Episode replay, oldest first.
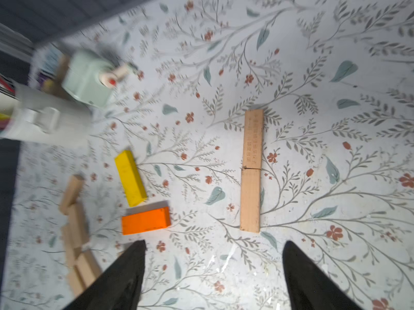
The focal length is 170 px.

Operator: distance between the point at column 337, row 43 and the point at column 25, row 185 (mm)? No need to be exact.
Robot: 712
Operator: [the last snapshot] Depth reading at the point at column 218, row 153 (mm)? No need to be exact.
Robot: 267
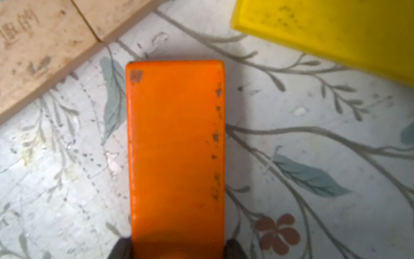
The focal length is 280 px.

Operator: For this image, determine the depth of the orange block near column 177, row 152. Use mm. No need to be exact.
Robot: 84
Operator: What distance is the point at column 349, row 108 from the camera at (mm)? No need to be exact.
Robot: 102
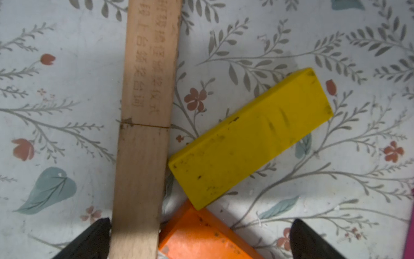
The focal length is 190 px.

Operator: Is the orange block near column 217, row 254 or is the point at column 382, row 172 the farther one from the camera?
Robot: point at column 382, row 172
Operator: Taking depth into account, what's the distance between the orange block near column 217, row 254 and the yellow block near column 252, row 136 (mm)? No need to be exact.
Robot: 65
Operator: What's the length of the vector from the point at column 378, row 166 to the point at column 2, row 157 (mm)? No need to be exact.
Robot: 230
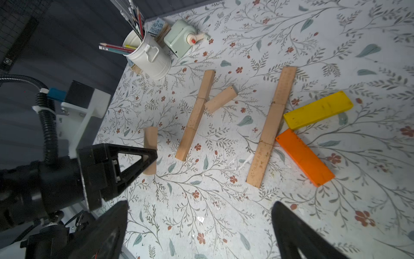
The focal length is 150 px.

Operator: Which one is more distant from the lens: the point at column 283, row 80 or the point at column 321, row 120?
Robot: point at column 283, row 80
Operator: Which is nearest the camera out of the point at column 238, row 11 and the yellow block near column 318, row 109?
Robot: yellow block near column 318, row 109
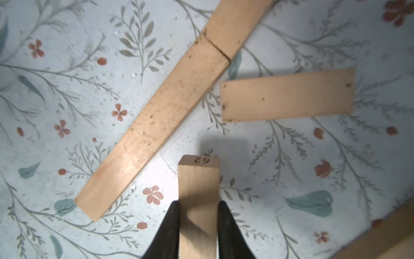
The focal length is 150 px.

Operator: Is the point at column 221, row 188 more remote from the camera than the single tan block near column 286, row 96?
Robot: yes
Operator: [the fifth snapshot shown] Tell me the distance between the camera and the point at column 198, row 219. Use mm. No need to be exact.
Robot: 85
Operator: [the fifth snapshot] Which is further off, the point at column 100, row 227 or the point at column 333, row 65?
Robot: point at column 100, row 227
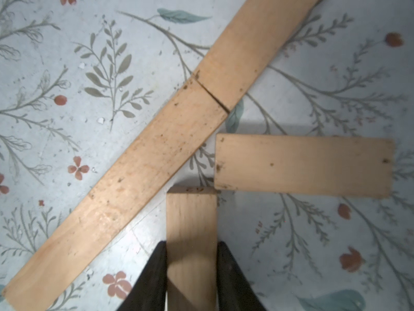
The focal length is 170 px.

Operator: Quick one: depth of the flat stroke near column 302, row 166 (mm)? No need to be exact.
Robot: 83
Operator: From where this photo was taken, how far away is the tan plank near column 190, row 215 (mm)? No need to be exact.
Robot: 83
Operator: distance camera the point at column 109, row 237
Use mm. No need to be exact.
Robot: 86
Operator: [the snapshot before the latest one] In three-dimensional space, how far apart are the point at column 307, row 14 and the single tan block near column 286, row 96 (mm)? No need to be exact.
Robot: 53
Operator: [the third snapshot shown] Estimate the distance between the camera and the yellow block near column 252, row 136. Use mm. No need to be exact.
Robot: 100
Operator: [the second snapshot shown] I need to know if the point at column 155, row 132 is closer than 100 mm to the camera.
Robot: yes
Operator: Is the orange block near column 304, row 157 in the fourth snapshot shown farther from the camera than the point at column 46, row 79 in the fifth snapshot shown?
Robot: yes
